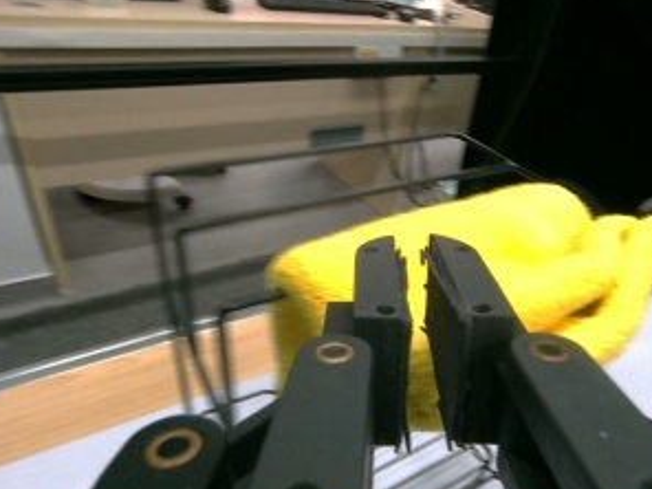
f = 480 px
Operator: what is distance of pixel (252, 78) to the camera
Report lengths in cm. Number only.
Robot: 103.7
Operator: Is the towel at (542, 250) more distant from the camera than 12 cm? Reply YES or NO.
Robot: YES
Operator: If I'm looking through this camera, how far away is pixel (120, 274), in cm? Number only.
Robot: 152.9
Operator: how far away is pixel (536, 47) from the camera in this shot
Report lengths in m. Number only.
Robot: 1.332
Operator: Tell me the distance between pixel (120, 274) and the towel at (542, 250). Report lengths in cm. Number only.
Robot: 153.7
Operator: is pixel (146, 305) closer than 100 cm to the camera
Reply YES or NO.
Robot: NO
